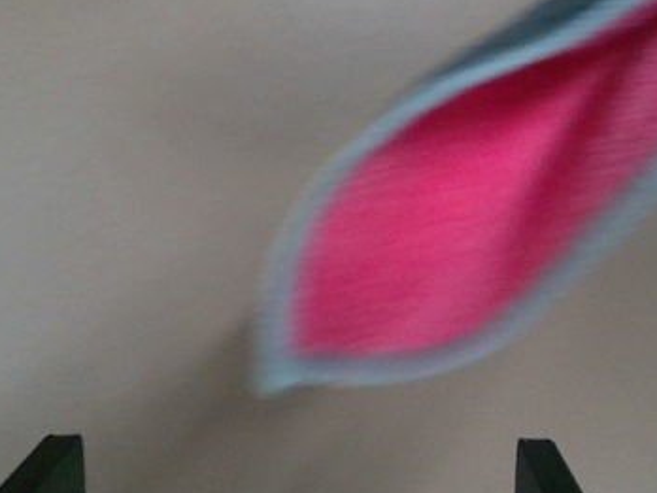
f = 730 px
camera range to the surface at (31, 210) - 33.2 cm
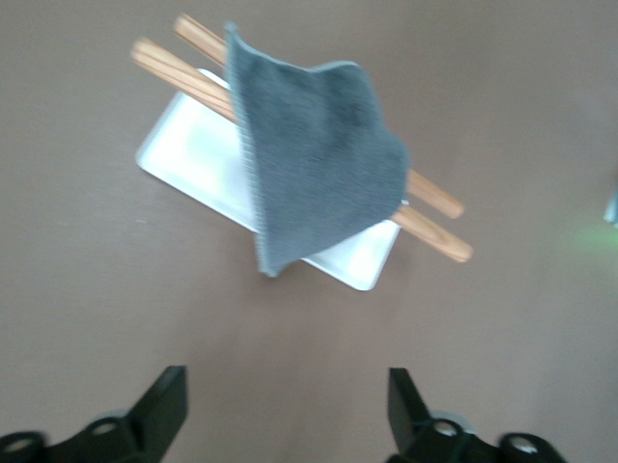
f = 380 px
camera range to the surface at (206, 253) - 32.3 cm
